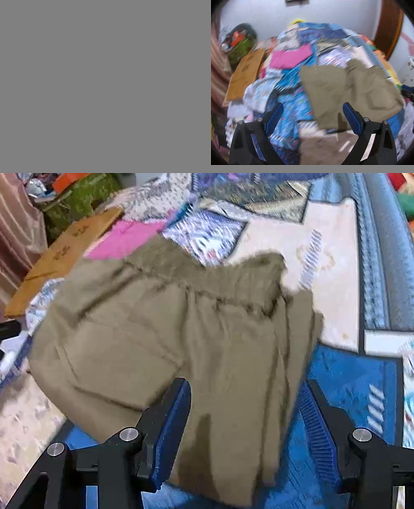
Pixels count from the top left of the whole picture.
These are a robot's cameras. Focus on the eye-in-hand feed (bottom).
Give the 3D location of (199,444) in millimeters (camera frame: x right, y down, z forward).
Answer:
(-5, 58, 138)

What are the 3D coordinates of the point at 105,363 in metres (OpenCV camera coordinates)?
(-0.076, 0.017, 0.183)

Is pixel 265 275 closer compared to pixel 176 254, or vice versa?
pixel 265 275

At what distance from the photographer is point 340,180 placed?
373 mm

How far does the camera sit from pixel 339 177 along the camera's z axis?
0.381 meters

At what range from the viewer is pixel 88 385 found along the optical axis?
6.72 inches

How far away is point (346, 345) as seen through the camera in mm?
207

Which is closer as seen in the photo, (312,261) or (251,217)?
(312,261)

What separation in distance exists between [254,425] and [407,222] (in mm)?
370

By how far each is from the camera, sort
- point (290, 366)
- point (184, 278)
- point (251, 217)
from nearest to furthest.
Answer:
point (290, 366) < point (184, 278) < point (251, 217)

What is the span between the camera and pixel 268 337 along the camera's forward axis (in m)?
0.184

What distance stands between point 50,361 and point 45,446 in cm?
8.2

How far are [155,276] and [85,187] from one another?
1551 mm

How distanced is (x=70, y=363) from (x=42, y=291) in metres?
0.427

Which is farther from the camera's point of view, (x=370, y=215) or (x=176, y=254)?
(x=370, y=215)

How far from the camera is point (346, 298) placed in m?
0.246

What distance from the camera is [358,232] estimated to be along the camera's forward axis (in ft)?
1.004

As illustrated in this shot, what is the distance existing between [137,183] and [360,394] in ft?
6.365

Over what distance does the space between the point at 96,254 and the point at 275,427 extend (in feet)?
1.865

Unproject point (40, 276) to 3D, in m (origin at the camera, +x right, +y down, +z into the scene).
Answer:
(-0.565, -0.199, 0.715)

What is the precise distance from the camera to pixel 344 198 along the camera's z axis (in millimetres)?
346

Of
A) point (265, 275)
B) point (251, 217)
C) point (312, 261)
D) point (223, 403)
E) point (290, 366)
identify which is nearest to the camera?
point (223, 403)

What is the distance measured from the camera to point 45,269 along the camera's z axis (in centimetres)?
74.0
